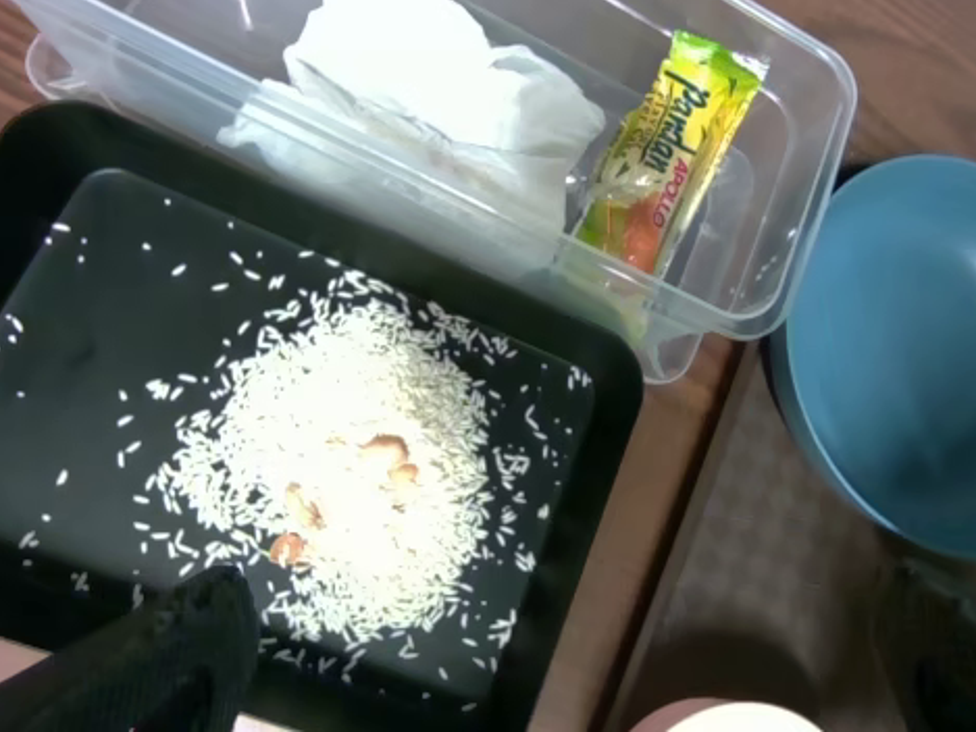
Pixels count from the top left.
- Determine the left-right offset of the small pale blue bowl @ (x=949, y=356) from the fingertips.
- From here, 22.2 cm to the right.
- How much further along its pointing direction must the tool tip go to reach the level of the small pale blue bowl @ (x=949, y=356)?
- Still 27.3 cm.
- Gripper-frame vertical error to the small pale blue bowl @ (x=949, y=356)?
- It's 9.4 cm down in the gripper's frame.
